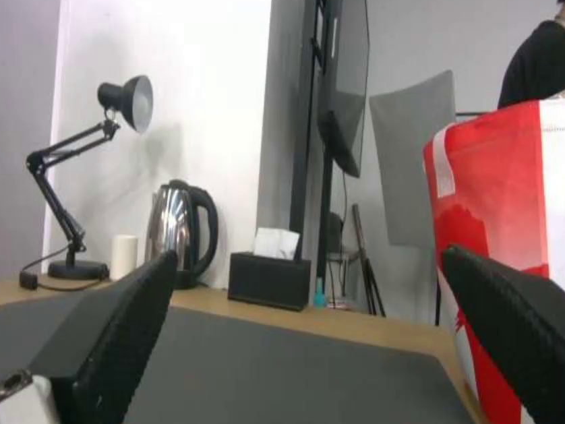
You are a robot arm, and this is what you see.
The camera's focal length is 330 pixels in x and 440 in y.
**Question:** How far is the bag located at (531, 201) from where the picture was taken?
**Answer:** ~11.5 in

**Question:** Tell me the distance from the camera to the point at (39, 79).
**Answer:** ~45.0 in

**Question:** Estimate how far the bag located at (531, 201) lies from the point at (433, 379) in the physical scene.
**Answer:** ~10.5 in

